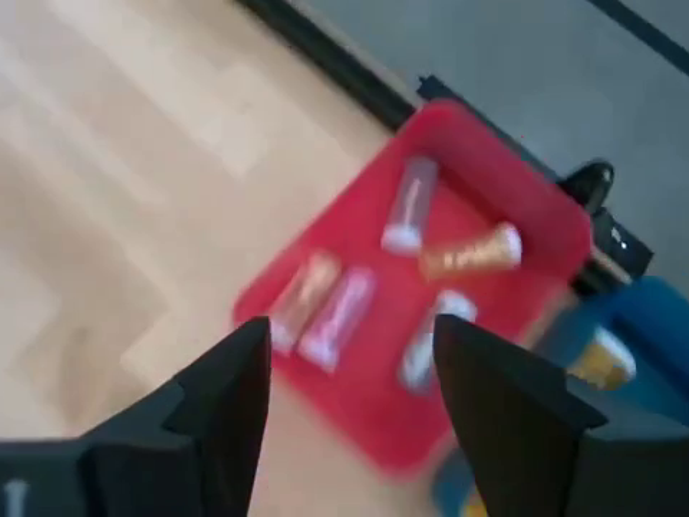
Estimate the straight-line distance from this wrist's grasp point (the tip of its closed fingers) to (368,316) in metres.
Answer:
0.197

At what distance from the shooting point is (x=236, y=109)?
325 mm

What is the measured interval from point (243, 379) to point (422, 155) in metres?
0.264

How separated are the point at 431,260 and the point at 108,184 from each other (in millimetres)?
221

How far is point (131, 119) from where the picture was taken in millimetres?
313

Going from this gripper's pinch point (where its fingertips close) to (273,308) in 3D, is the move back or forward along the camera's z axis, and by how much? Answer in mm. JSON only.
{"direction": "forward", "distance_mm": 182}

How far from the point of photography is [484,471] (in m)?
0.086

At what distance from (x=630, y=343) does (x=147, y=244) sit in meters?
0.323

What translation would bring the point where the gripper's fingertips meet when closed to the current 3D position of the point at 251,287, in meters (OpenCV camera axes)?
(-0.062, 0.000, 0.182)

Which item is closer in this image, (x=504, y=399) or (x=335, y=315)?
(x=504, y=399)

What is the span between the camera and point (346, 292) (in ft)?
0.983

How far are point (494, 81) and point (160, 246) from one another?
1083 millimetres

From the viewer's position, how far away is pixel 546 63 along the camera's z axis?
119.9cm

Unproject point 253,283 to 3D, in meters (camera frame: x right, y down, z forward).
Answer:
(-0.058, 0.016, 0.294)

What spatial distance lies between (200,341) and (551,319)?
0.232m

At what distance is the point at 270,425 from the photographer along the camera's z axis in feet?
0.911

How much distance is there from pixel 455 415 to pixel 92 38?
36.2 cm

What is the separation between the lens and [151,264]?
0.954 feet

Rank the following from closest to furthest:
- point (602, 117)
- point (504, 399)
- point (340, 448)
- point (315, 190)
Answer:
point (504, 399) < point (340, 448) < point (315, 190) < point (602, 117)

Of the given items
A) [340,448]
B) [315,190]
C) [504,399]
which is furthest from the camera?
[315,190]

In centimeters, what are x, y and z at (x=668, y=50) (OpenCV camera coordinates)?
(85.5, -55.0, 128.4)

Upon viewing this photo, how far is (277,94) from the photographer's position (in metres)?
0.333

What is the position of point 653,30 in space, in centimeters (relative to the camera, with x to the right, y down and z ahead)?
(82.0, -60.5, 128.6)

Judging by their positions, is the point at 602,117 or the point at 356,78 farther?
the point at 602,117

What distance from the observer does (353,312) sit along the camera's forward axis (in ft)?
0.978

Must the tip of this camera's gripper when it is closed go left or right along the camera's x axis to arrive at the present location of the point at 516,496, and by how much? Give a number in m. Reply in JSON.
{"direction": "right", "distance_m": 0.024}

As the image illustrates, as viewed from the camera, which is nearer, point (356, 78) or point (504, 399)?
point (504, 399)
